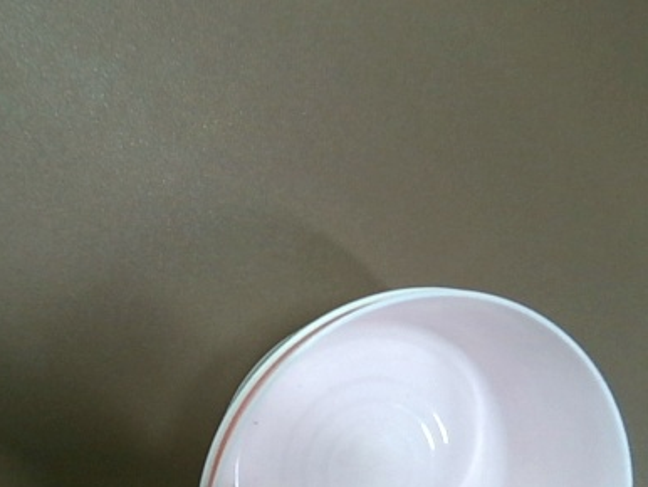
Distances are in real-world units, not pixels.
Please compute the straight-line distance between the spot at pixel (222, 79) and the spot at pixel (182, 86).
around 0.012 m
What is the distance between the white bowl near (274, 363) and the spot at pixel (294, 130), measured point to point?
around 0.074 m
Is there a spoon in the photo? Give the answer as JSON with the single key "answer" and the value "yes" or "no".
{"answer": "no"}
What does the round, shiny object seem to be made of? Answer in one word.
Ceramic
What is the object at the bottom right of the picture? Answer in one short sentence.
It is a pale, glossy bowl.
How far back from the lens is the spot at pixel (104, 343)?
around 0.187 m
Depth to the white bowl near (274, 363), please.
around 0.175 m
